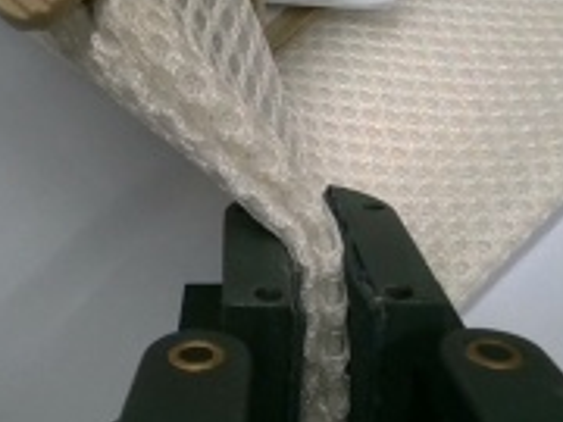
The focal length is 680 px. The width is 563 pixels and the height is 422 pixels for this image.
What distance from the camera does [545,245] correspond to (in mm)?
116

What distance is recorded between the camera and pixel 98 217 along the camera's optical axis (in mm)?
115

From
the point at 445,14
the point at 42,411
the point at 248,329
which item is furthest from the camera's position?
the point at 445,14

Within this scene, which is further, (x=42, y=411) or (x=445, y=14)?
(x=445, y=14)

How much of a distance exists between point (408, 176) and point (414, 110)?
0.013 metres

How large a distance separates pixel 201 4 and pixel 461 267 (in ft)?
0.183

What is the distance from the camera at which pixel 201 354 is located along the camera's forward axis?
0.065 meters

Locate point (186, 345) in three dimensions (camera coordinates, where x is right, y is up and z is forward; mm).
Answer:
(-9, -13, 65)

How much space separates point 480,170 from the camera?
113 mm

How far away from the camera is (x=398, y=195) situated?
10.9 cm

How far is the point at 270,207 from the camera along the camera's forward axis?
0.260ft

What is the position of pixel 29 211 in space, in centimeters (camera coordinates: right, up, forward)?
(-4.3, 0.0, 11.4)

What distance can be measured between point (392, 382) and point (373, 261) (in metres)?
0.013

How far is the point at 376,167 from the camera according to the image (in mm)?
110

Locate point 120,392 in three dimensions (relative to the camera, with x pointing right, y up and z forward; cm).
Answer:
(-2.5, -2.8, 10.1)

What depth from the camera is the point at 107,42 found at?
7.6cm

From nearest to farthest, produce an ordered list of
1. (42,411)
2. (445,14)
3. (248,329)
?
(248,329)
(42,411)
(445,14)

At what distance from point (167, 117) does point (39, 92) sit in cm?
6.0

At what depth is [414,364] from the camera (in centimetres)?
6.9

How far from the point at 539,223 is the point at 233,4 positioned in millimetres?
62

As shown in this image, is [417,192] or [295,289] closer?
[295,289]

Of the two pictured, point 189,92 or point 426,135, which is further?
point 426,135
